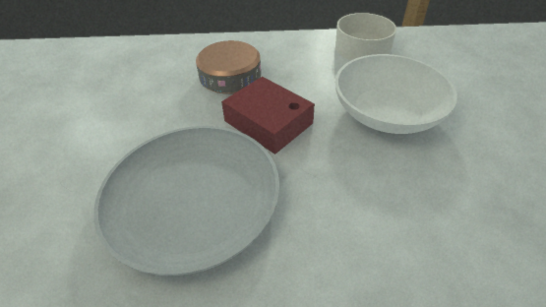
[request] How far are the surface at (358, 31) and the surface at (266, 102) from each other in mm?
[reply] 257 millimeters
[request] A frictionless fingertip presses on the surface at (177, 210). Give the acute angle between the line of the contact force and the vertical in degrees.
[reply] 0°
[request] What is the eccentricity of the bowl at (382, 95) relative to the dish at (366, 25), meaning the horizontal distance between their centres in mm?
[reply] 153 millimeters
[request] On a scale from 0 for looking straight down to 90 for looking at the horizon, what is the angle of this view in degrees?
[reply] 43°
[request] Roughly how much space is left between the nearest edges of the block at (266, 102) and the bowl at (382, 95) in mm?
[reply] 28 millimeters
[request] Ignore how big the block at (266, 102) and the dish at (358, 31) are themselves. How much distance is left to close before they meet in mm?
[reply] 145 millimeters
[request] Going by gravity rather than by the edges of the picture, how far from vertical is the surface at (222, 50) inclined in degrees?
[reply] 90°
